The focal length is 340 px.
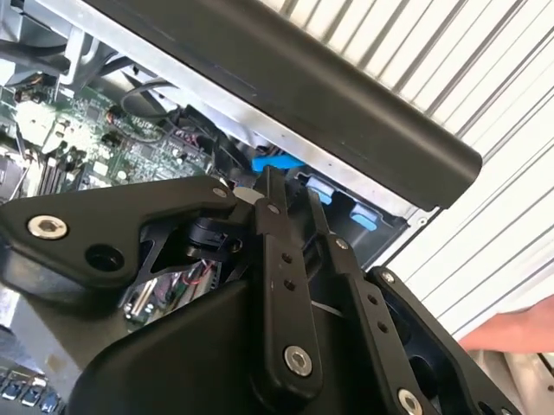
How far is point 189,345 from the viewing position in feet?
0.216

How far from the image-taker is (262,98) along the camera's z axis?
6.27 inches

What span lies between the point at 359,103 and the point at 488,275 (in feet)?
1.124

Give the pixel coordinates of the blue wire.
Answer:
(277, 162)

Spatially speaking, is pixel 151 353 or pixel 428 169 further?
pixel 428 169

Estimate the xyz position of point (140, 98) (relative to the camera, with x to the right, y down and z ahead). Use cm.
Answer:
(-12.9, -10.3, 32.4)

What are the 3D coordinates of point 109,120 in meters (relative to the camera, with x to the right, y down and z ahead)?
(-0.159, -0.082, 0.325)

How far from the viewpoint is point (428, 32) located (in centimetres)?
27.8

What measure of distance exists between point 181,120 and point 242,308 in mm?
270

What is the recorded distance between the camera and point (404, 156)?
0.169 metres

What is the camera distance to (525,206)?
34.8 centimetres

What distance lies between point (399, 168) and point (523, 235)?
0.939 ft

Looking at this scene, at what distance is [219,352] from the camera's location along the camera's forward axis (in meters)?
0.068

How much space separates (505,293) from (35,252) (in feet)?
1.594

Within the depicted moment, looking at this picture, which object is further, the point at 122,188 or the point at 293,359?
the point at 122,188

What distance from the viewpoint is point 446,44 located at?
28.2 cm

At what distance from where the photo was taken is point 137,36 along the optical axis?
151mm

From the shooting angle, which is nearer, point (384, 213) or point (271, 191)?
point (271, 191)
